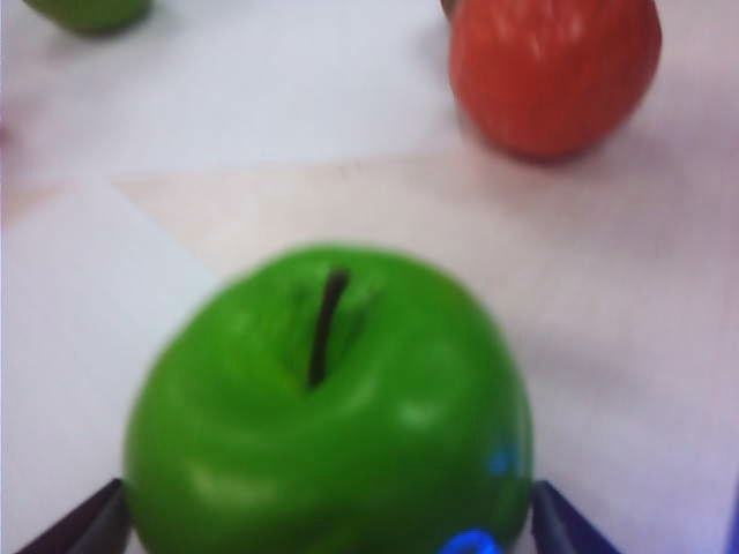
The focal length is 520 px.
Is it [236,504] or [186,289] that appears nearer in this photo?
[236,504]

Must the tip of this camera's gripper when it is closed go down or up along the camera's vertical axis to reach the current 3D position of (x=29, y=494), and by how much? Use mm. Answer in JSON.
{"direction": "down", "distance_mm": 25}

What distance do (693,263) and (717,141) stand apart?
72mm

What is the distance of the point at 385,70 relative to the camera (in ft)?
0.892

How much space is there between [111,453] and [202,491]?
0.090 metres

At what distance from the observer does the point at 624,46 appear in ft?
0.564

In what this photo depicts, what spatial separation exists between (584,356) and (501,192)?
0.254 feet

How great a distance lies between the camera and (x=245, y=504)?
0.278ft

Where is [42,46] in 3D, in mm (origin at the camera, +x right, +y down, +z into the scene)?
(-204, -140, 317)

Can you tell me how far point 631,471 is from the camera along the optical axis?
14.4 centimetres

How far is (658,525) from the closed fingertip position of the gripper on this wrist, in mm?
94

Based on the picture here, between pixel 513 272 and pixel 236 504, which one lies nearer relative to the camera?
pixel 236 504

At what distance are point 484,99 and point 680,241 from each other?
0.288 ft

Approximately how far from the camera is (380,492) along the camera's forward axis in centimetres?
8.8

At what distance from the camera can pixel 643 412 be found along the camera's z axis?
15.4 centimetres

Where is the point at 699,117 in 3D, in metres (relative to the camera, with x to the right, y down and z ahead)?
(0.141, -0.071, 0.232)

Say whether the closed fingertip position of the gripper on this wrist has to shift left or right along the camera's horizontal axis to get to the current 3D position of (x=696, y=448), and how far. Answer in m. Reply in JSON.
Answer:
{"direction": "right", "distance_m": 0.097}

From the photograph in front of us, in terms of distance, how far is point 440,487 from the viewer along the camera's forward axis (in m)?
0.093

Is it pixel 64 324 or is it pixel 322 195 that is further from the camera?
pixel 322 195

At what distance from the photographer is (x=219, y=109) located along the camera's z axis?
0.862ft

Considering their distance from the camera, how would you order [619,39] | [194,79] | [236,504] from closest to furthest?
1. [236,504]
2. [619,39]
3. [194,79]

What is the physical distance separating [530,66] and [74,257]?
0.185 metres

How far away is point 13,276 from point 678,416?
23.9 centimetres

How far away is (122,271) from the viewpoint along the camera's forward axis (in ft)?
0.664

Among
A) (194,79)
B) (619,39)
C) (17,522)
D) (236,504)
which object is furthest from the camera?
(194,79)

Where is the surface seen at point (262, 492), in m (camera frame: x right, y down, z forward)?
(-0.019, 0.035, 0.085)

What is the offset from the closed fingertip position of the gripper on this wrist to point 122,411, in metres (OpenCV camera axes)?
(-0.072, 0.004, 0.072)
